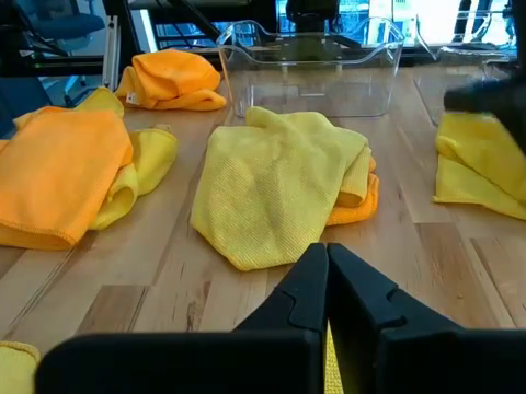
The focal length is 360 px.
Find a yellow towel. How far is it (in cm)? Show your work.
Position in the image: (281, 159)
Edges: (200, 182), (361, 200)
Apparent span = √((361 - 200)² + (200 - 182)²) = 162 px
Real span ≈ 15.1 cm
Distance = focal length × real span / apparent span = 360 × 15.1 / 162 = 33.6 cm
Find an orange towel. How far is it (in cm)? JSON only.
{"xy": [24, 184], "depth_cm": 32.5}
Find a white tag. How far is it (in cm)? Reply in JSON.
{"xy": [132, 97], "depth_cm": 56.9}
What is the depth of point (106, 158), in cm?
35.8
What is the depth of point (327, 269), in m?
0.09
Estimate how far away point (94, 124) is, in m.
0.38
